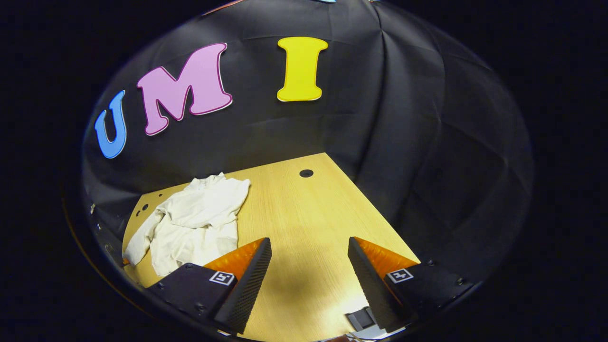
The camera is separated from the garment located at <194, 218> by 39.4 cm.
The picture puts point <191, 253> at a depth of 27.8 cm.
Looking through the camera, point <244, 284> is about 6.5 cm away.
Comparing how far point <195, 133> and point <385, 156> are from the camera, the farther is point <385, 156>.
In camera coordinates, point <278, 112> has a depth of 54.1 cm.
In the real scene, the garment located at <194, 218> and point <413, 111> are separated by 94.2 cm, point to point.
